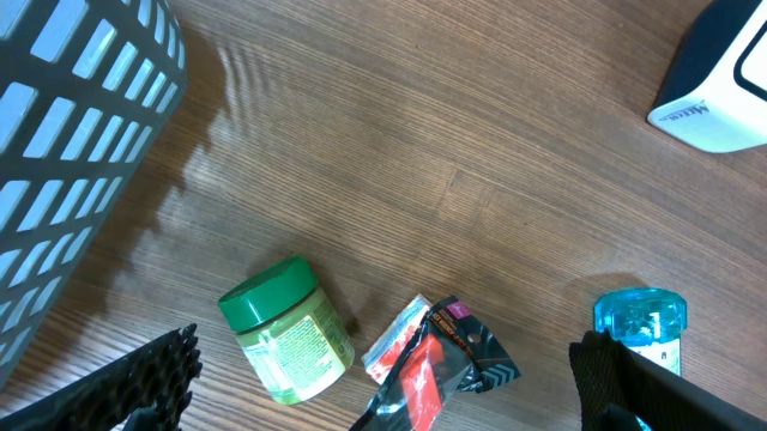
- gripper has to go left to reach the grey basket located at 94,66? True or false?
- True.
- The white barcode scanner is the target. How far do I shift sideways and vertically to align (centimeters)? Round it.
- Just 25 cm right and 2 cm up.
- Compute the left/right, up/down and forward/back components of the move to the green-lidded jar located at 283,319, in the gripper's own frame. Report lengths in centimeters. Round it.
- Shift 6 cm left, 9 cm down and 12 cm forward.
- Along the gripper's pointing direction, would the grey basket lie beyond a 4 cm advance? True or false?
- True.
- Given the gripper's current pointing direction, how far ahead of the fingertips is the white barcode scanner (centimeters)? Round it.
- About 24 cm along the axis.
